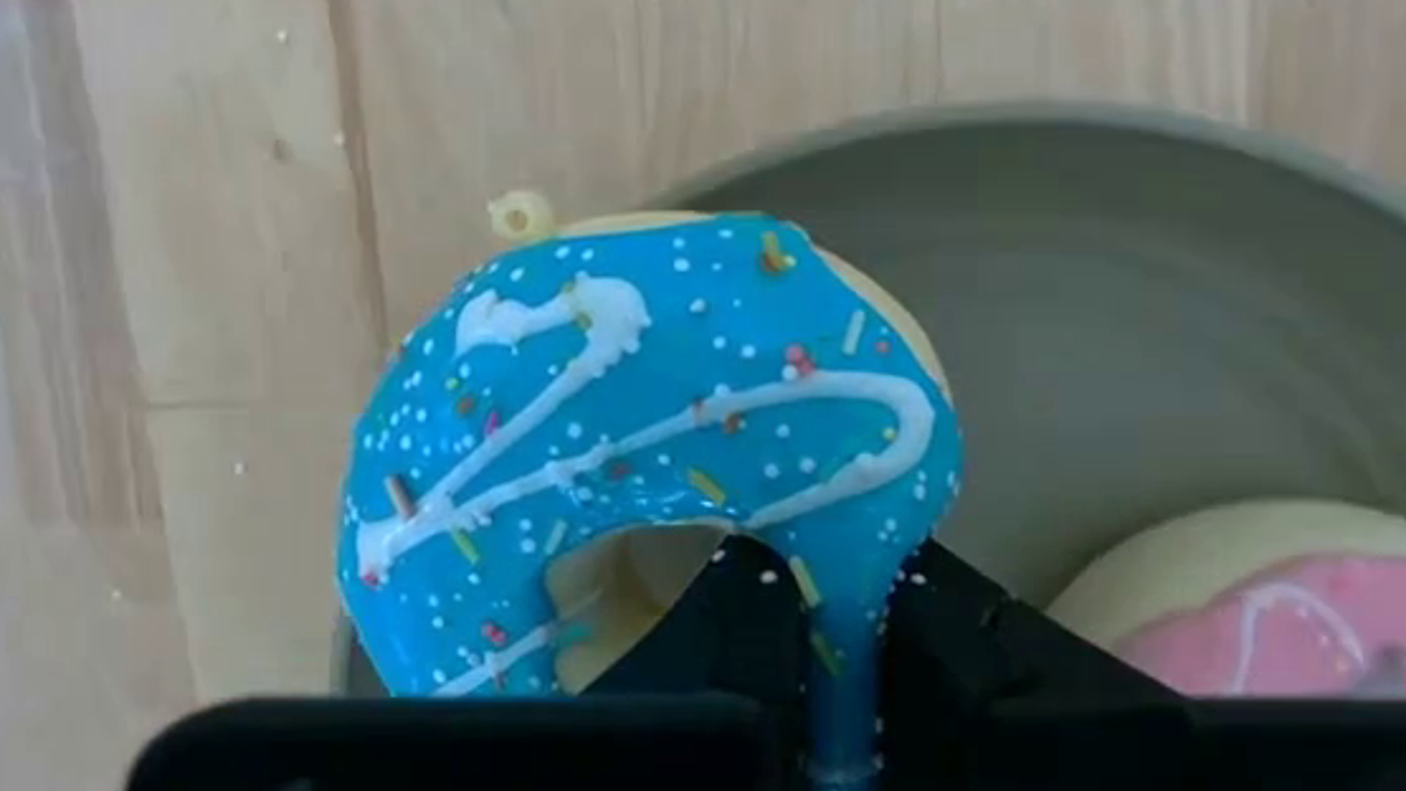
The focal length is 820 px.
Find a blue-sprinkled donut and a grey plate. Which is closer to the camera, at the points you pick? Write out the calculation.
Blue-sprinkled donut: at (659, 373), depth ≈ 8.3 cm
Grey plate: at (1227, 333), depth ≈ 12.6 cm
Depths: 8.3 < 12.6
Closer: blue-sprinkled donut
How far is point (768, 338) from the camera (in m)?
0.082
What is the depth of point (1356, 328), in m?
0.127
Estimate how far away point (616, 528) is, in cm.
8.7
